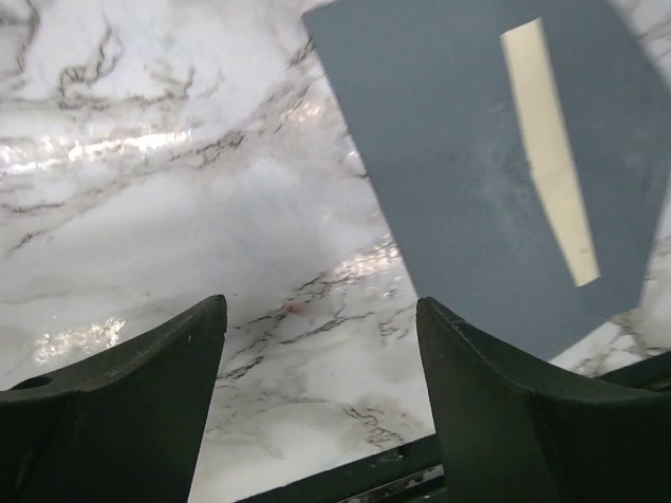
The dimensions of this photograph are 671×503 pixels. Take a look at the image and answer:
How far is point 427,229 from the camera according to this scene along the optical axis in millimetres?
208

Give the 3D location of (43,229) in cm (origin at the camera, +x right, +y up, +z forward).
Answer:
(-11.4, 0.8, 16.1)

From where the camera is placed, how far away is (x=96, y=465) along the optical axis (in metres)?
0.070

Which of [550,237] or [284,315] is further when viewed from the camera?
[550,237]

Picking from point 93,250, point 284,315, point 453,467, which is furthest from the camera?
point 284,315

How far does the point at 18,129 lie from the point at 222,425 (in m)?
0.149

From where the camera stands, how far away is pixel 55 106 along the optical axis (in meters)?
0.156

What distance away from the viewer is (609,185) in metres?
0.233

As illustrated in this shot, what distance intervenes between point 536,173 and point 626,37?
9.1 cm

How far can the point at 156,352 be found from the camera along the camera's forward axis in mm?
94

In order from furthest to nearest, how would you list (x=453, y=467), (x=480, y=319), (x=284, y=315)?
(x=480, y=319) > (x=284, y=315) > (x=453, y=467)

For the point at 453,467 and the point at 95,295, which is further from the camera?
the point at 95,295

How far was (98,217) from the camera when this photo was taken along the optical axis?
166mm

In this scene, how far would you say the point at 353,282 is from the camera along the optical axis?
0.202 m

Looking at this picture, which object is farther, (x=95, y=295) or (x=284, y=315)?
(x=284, y=315)

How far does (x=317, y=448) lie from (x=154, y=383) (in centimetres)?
14.2

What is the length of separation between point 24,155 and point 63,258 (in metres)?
0.041

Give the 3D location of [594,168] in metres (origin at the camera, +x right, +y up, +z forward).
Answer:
(0.145, 0.046, 0.229)

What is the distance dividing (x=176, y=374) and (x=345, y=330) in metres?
0.110

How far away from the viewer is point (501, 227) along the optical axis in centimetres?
22.0

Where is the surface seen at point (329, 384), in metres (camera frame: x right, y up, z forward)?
(-0.003, -0.067, 0.207)

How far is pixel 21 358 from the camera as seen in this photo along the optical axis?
0.166 metres

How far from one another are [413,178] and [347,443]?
141mm
